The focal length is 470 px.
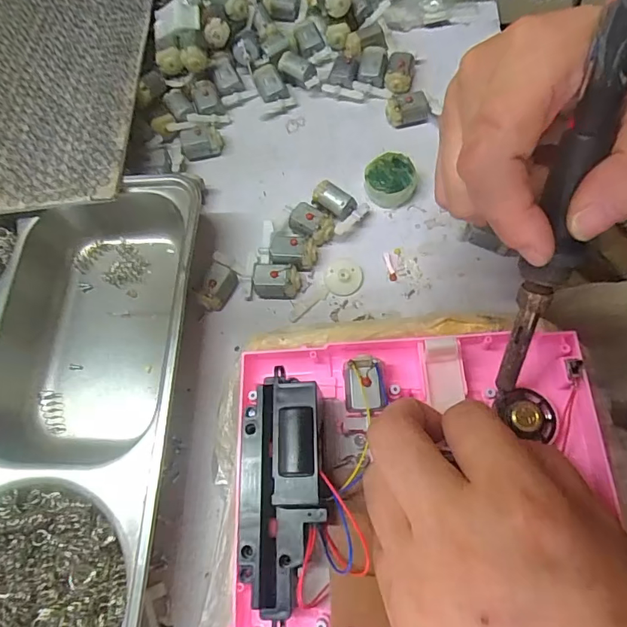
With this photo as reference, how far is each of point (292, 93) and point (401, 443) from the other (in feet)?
0.929

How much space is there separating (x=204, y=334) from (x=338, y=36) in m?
0.251

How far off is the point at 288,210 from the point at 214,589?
21.7 centimetres

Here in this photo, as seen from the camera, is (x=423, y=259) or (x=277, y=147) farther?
(x=277, y=147)

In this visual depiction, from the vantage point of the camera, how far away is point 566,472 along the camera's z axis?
0.183 m

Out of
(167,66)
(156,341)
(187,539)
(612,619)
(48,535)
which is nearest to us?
(612,619)

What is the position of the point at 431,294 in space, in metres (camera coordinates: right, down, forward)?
(0.072, -0.012, 0.288)

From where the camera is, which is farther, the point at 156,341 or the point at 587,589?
the point at 156,341

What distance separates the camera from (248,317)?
0.957 feet

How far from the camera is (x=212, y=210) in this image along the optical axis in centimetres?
32.2

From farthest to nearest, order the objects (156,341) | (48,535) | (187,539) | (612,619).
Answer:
(156,341) → (187,539) → (48,535) → (612,619)

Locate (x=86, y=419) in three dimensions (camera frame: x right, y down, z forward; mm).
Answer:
(-128, 60, 265)

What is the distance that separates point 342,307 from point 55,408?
0.582ft

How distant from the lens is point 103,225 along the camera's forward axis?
308mm

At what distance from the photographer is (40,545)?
0.216 meters

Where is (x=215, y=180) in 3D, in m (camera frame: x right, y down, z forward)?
(-0.069, -0.093, 0.331)

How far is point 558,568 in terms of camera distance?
0.135 m

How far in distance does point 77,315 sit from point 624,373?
0.376 meters

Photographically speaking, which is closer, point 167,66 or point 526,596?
point 526,596

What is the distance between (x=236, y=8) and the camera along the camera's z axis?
0.352 metres

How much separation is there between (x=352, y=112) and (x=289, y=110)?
0.047m

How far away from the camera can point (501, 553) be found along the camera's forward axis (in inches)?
5.51

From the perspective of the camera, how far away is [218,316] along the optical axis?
292 mm
